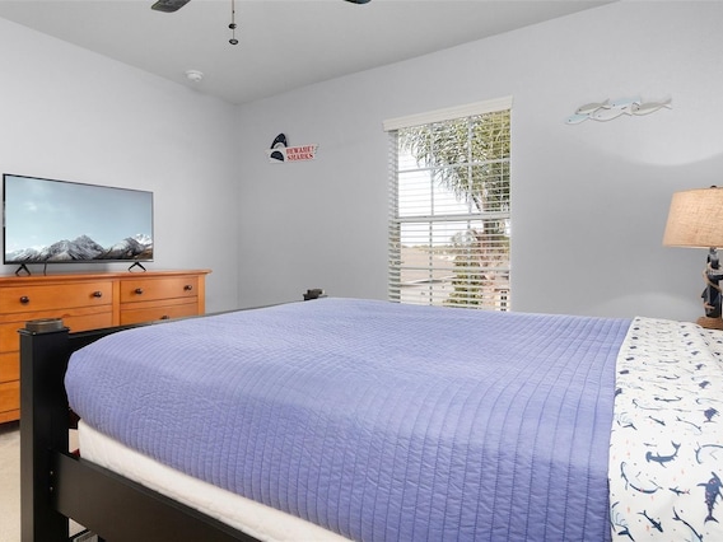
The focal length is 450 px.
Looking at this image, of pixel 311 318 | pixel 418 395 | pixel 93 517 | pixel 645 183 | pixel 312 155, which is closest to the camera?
pixel 418 395

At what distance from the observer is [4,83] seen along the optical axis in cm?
285

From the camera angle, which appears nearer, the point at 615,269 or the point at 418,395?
the point at 418,395

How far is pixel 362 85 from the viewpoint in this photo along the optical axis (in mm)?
3770

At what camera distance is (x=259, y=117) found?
173 inches

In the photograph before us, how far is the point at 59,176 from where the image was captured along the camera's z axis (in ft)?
10.3

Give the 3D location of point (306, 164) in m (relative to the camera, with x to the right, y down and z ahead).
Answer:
(-0.51, -0.97, 4.10)

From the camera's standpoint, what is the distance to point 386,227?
368 centimetres

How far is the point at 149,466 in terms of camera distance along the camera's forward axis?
1.10 metres

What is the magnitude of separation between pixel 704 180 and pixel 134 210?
3703mm

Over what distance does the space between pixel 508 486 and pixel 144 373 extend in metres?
0.89

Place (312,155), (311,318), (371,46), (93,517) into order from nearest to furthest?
1. (93,517)
2. (311,318)
3. (371,46)
4. (312,155)

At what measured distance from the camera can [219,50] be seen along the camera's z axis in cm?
335

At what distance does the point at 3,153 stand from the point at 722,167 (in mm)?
4309

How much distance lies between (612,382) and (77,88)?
3.83m

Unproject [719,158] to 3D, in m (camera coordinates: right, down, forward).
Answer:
(1.96, -0.62, 2.54)

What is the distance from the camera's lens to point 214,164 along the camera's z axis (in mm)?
4332

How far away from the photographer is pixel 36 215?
9.12 ft

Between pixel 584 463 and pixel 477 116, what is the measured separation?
3061mm

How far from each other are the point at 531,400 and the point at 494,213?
2.66 m

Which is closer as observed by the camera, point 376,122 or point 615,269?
point 615,269

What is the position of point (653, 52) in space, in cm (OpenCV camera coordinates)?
(171, -128, 271)

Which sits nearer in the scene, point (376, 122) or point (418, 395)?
point (418, 395)
